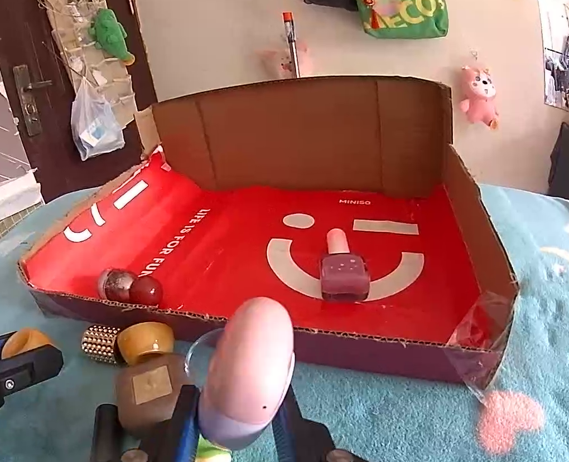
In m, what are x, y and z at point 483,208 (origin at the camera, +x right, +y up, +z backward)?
(0.127, 0.021, -0.192)

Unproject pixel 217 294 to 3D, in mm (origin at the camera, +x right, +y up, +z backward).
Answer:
(-51, -48, -254)

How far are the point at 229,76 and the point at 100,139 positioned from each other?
637 mm

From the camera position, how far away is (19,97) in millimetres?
791

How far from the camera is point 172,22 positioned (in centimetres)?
131.4

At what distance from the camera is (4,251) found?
1.383ft

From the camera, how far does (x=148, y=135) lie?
413 mm

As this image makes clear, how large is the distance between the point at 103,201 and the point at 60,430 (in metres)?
0.253

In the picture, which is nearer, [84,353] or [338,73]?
[84,353]

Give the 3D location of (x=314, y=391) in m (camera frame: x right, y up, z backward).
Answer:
(0.019, -0.088, -0.175)

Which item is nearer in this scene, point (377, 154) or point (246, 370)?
point (246, 370)

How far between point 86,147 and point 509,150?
1635mm

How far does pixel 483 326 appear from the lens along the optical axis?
13.6 cm

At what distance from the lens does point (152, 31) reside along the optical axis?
1.350 metres

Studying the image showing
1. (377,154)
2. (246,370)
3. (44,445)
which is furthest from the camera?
(377,154)

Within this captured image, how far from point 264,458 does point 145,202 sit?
1.064 ft

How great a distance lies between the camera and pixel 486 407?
0.485 feet

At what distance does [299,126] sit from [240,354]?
33.3 cm

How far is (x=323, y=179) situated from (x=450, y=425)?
1.012ft

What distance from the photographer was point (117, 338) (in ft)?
0.615

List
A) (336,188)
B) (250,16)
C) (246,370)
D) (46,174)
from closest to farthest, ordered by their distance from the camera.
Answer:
(246,370), (336,188), (46,174), (250,16)

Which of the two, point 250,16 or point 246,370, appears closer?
point 246,370

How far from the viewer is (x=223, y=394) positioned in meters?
0.084
